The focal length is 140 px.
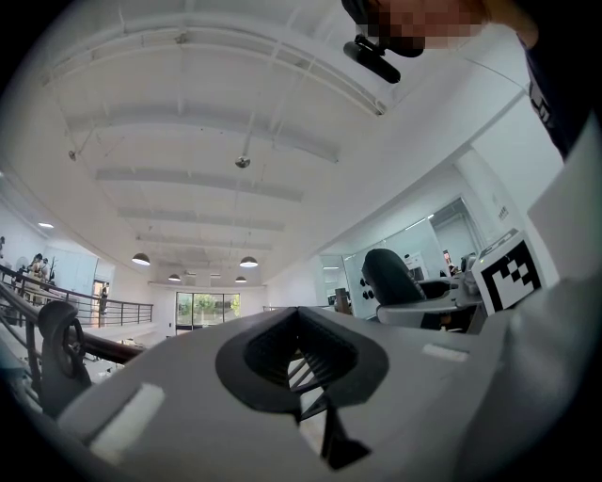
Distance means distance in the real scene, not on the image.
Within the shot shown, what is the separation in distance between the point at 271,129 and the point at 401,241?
157.43 inches

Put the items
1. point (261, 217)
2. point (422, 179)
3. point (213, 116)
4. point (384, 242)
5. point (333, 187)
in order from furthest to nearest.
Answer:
point (261, 217)
point (384, 242)
point (333, 187)
point (213, 116)
point (422, 179)

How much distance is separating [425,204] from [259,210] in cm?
427.2

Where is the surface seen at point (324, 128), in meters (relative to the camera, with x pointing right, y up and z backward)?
(0.466, 1.933, -2.109)

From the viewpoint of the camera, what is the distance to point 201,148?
2.094 metres

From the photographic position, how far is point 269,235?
5.365m

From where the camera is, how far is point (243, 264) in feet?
12.773

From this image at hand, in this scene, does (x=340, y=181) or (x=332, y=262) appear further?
(x=332, y=262)

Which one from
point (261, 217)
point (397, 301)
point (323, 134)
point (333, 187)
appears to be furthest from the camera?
point (261, 217)

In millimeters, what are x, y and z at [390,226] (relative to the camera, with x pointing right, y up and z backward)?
(2491, 318, -3387)

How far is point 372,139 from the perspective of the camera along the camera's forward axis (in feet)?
6.141

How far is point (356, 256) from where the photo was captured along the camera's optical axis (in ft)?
15.331

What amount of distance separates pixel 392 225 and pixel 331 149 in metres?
2.482

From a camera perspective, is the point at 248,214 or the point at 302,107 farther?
the point at 248,214

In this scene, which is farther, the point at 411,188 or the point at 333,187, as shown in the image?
the point at 333,187

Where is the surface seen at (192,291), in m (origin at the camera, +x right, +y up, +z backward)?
(-4.858, -2.459, -5.456)

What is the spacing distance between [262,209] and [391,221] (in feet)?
11.736

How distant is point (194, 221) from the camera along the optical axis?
147.72 inches

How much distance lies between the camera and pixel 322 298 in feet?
11.571

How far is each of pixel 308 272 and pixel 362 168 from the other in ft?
9.446

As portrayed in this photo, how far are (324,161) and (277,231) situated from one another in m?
2.906

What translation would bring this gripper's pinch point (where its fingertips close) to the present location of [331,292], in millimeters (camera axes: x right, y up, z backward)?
(1038, -1613, -4033)

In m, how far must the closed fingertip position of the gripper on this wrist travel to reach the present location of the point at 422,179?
2.019

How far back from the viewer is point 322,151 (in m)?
2.505

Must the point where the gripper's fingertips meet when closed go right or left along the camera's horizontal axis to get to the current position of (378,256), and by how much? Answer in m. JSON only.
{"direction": "right", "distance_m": 0.106}

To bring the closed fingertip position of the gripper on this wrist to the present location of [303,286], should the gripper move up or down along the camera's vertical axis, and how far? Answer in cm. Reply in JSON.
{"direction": "down", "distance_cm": 138.9}

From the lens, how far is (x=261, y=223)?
4.775m
